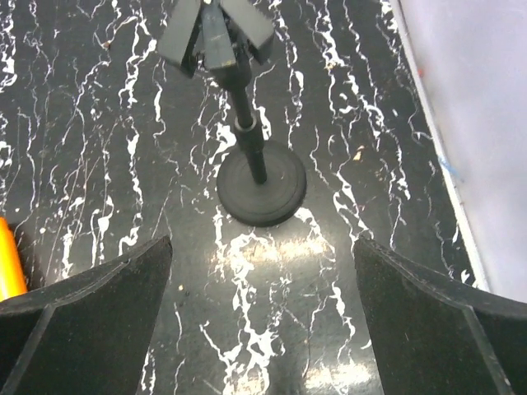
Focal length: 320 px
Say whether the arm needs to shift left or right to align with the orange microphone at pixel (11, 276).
Looks like left.
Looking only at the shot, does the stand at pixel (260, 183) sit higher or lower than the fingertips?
The stand at pixel (260, 183) is higher in the shot.
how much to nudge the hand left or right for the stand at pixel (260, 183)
Around 0.003 m to the left.
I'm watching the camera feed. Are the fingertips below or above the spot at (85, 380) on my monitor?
The fingertips appear above the spot at (85, 380) in the picture.
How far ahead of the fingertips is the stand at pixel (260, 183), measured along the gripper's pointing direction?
0.180 m.
